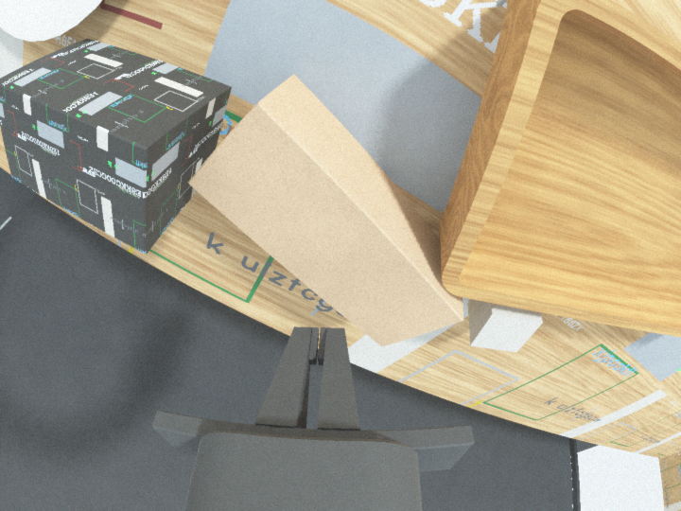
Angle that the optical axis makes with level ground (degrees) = 45
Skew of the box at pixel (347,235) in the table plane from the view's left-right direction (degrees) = 48
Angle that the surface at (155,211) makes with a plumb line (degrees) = 0
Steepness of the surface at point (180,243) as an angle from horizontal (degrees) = 0
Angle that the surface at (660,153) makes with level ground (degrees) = 0
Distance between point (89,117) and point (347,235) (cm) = 12
